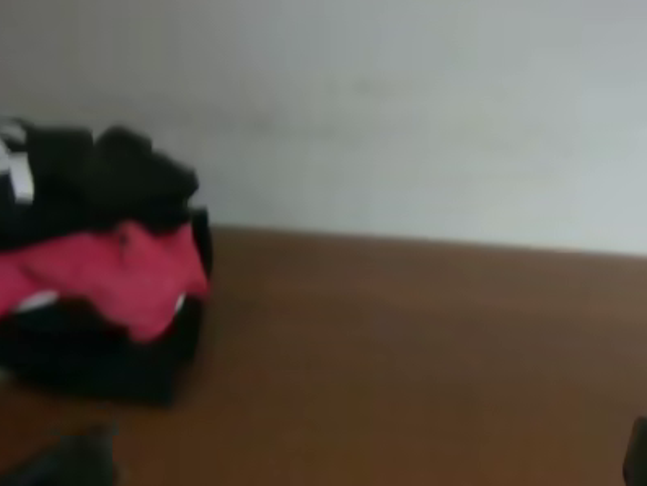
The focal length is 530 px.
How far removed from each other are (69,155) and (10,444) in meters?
0.213

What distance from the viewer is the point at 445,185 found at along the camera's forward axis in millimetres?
605

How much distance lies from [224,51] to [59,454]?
0.555 m

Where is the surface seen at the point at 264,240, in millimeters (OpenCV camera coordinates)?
(-67, -2, 638)

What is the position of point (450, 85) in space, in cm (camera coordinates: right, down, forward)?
(13.7, -16.8, 55.9)

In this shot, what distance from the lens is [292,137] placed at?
2.000 ft

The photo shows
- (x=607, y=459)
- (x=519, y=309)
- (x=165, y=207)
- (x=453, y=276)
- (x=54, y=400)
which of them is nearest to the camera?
(x=607, y=459)

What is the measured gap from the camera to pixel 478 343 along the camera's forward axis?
44.9 cm

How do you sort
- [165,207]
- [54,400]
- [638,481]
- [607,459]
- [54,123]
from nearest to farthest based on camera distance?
[638,481]
[607,459]
[54,400]
[165,207]
[54,123]

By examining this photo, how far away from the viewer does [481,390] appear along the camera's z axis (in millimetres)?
393

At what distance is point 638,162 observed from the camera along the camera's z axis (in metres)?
0.560

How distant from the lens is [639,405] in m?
0.374

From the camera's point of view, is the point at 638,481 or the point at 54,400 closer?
the point at 638,481

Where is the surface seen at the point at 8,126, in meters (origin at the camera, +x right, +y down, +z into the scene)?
(-0.254, -0.095, 0.459)

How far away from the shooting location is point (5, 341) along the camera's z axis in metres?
0.382

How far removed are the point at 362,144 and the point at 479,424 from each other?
1.134 ft

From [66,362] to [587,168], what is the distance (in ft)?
1.765

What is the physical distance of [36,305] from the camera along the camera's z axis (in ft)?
1.292

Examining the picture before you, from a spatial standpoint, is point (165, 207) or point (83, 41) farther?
point (83, 41)

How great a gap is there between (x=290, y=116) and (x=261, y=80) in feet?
0.158

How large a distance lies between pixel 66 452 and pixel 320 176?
55.2 centimetres

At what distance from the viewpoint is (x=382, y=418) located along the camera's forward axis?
36.6 centimetres

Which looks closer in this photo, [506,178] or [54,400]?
[54,400]
